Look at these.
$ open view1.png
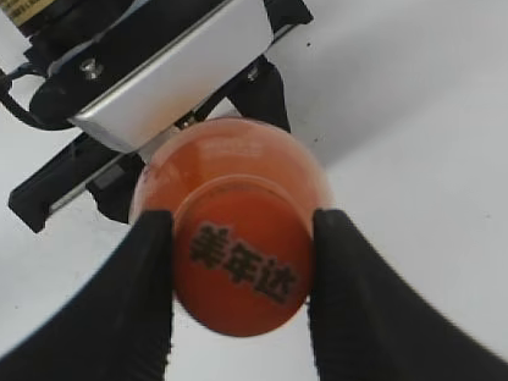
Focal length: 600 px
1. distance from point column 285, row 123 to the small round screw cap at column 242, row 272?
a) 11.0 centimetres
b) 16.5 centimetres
b) 16.5 centimetres
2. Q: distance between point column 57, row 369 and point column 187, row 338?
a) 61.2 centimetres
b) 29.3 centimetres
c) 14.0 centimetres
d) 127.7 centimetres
b) 29.3 centimetres
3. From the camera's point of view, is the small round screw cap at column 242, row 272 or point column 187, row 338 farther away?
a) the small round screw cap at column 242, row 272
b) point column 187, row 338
b) point column 187, row 338
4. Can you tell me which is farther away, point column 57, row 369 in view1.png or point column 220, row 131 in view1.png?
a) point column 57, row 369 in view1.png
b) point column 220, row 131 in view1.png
b) point column 220, row 131 in view1.png
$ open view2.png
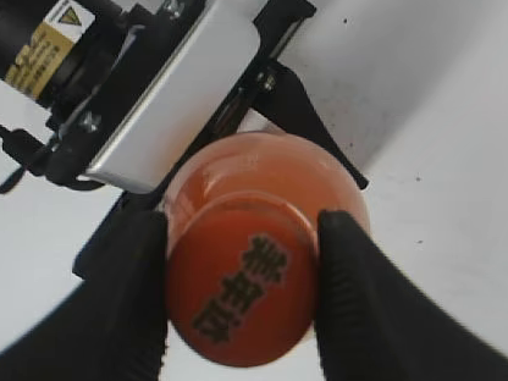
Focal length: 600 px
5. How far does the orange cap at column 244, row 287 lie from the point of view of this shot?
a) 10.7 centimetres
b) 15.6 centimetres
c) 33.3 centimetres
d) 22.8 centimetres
a) 10.7 centimetres
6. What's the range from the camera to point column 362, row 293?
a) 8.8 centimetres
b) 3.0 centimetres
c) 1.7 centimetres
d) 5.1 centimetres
a) 8.8 centimetres
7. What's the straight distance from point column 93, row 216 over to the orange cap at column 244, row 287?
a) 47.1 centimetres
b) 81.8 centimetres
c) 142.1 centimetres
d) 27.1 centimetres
d) 27.1 centimetres
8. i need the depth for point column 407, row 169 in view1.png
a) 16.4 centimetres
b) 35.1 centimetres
b) 35.1 centimetres
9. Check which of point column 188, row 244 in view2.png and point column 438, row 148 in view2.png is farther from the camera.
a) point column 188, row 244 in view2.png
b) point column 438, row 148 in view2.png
b) point column 438, row 148 in view2.png
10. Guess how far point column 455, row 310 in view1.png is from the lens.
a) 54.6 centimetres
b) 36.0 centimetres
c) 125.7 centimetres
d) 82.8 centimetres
b) 36.0 centimetres
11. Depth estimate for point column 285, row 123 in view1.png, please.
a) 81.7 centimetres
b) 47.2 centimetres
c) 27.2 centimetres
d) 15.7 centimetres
c) 27.2 centimetres
